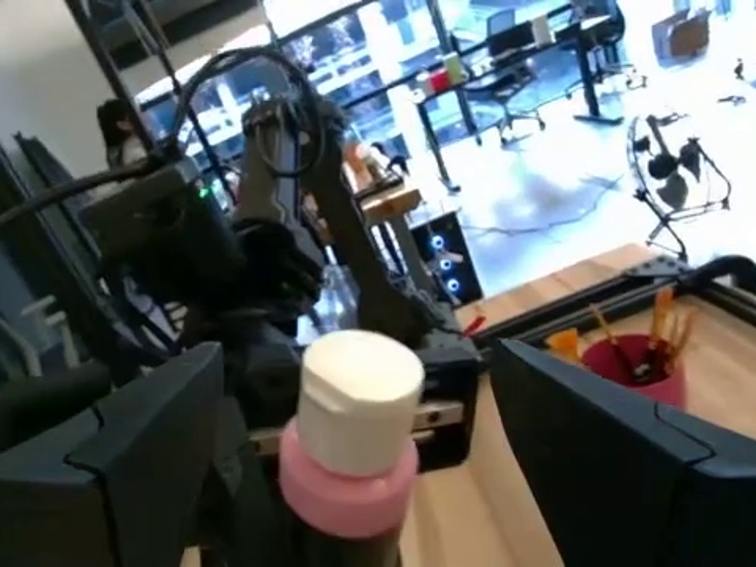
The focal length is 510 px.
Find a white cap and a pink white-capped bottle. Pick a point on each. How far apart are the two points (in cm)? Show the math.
White cap: pixel (361, 375), depth ~ 10.7 cm
Pink white-capped bottle: pixel (347, 451), depth ~ 10.4 cm
Gap in the image plane ~ 1.5 cm
Depth gap = 10.7 - 10.4 = 0.3 cm
Total distance = sqrt(gap in the image plane**2 + depth gap**2) = sqrt(1.5**2 + 0.3**2) = 1.5 cm
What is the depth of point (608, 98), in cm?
442.8
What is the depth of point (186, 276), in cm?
25.5
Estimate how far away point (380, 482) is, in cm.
10.9
